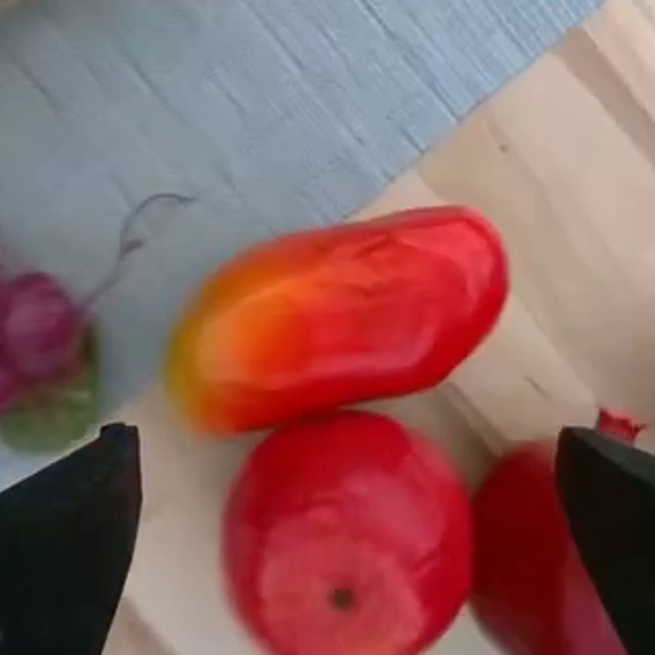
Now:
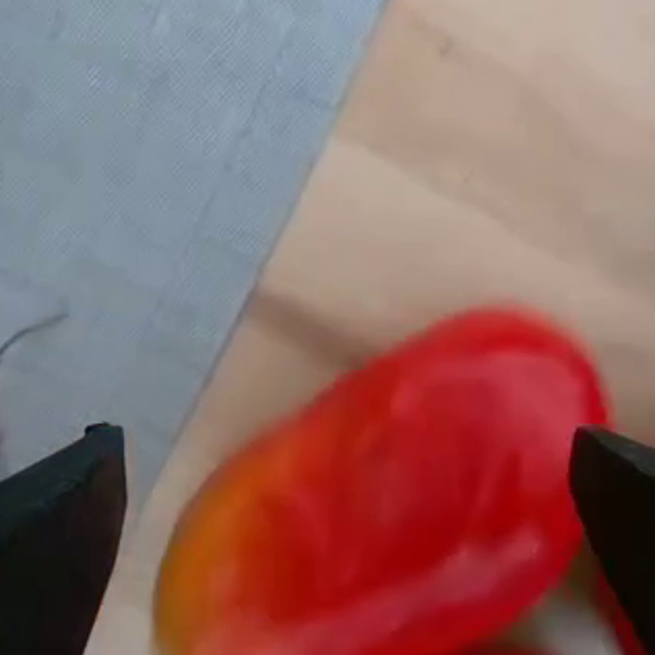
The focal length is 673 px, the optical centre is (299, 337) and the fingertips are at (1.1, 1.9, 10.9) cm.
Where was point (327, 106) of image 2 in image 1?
[417, 147]
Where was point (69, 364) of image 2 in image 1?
[184, 231]
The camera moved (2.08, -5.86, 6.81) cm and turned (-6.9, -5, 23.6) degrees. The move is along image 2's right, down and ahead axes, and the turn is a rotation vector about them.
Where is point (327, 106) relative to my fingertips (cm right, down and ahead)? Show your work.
In image 1: (417, 147)
Lens distortion: small
Without the rotation = (417, 147) rotated by (6.9, 5, -23.6) degrees = (375, 8)
Parallax in y = 8 - 106 = -98 px
Pixels from centre = 8 - 337 = -329 px
Depth = (focal length · move down - pixels from centre · move ahead) / parallax = (673 · (-5.86) - (-329) · 6.81) / (-98) = (-3943.78 - (-2240.49)) / (-98) = -1703.29 / (-98) = 17.4 cm
Right of the camera = (x - centre x) · depth / focal length = (327 - 299) · 17.4 / 673 = 0.7 cm
Down from the camera = (y - centre y) · depth / focal length = (106 - 337) · 17.4 / 673 = -6.0 cm
Offset = (right, down, depth) - fingertips = (0.7, -6.0, 17.4) - (1.1, 1.9, 10.9) = (-0.4, -7.9, 6.5) cm
Would closing now pinch that exact spot? no
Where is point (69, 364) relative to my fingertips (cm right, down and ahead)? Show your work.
In image 1: (184, 231)
Lens distortion: small
Without the rotation = (184, 231) rotated by (6.9, 5, -23.6) degrees = (191, 194)
Parallax in y = 194 - 364 = -170 px
Pixels from centre = 194 - 337 = -143 px
Depth = (focal length · move down - pixels from centre · move ahead) / parallax = (673 · (-5.86) - (-143) · 6.81) / (-170) = (-3943.78 - (-973.83)) / (-170) = -2969.95 / (-170) = 17.5 cm
Right of the camera = (x - centre x) · depth / focal length = (69 - 299) · 17.5 / 673 = -6.0 cm
Down from the camera = (y - centre y) · depth / focal length = (364 - 337) · 17.5 / 673 = 0.7 cm
Offset = (right, down, depth) - fingertips = (-6.0, 0.7, 17.5) - (1.1, 1.9, 10.9) = (-7.1, -1.2, 6.6) cm
Would closing now pinch that exact spot? no
